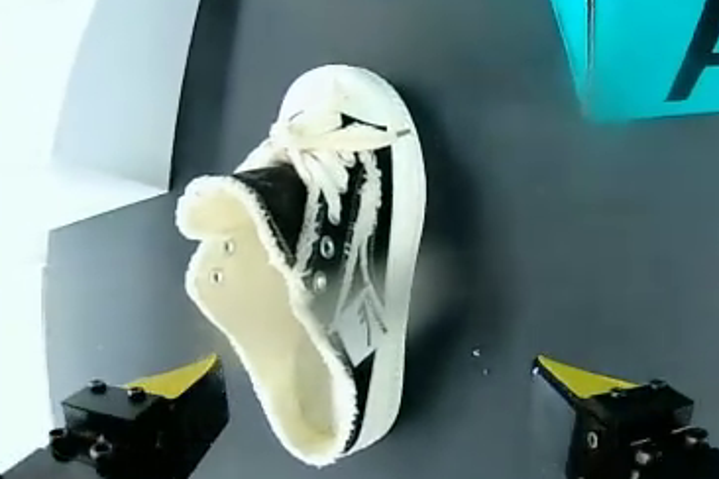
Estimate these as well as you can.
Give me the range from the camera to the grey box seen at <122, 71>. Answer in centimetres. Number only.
33.6
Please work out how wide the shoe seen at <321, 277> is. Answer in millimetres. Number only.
127
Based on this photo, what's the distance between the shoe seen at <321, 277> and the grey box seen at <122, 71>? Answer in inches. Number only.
12.8
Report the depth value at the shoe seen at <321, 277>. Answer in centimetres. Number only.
19.1
